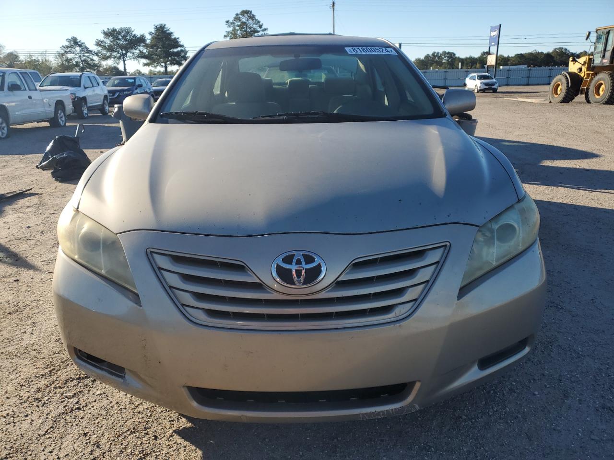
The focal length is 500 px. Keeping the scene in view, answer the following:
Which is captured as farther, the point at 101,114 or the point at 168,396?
the point at 101,114

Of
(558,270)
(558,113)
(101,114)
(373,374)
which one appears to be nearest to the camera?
(373,374)

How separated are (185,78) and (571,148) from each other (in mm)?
7806

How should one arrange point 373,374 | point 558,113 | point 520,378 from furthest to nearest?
1. point 558,113
2. point 520,378
3. point 373,374

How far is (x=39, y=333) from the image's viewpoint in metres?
2.86

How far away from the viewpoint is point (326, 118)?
2729 millimetres

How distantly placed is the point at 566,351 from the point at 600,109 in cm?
1688

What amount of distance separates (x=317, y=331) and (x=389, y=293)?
0.26m

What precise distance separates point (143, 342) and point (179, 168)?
0.78 meters

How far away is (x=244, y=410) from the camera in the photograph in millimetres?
1651

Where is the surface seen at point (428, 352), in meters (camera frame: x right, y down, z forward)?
(0.39, 0.40, 1.62)

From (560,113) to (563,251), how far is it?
45.6 ft

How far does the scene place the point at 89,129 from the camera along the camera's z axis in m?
14.2

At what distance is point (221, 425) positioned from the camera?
209 cm

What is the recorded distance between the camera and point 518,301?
1.76 metres

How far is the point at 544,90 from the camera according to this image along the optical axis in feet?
115

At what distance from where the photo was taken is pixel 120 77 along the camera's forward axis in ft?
77.4

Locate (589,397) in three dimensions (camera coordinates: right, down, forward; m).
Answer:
(1.24, 0.74, 2.20)

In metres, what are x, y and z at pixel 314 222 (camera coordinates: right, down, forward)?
(0.03, -0.03, 1.70)

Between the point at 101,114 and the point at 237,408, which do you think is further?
the point at 101,114

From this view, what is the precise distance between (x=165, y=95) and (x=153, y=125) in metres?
0.34

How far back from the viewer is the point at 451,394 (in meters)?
1.76

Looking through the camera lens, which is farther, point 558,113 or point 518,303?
point 558,113
